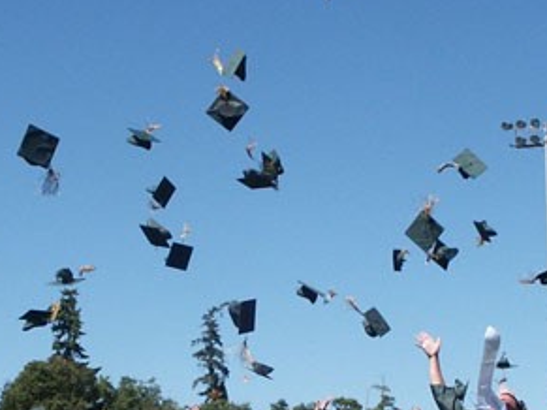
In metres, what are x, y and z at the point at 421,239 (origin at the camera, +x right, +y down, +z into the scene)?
(1.52, 0.36, 16.20)

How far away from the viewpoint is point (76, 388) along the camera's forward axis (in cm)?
6866

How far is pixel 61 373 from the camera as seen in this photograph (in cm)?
6857

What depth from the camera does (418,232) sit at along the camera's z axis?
16.1 meters

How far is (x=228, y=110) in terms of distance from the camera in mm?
15413

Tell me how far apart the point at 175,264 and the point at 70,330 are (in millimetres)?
53739

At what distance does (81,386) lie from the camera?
69.1 metres

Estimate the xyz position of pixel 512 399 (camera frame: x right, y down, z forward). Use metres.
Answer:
(1.26, 1.03, 8.37)

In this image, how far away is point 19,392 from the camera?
68.0 meters

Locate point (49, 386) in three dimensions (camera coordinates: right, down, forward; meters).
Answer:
(-9.69, 7.86, 67.79)

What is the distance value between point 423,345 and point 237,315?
349 inches

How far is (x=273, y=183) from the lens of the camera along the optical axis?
54.1ft

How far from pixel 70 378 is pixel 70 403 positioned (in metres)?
1.61

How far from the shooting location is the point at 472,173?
1745cm

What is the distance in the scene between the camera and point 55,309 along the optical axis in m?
18.2
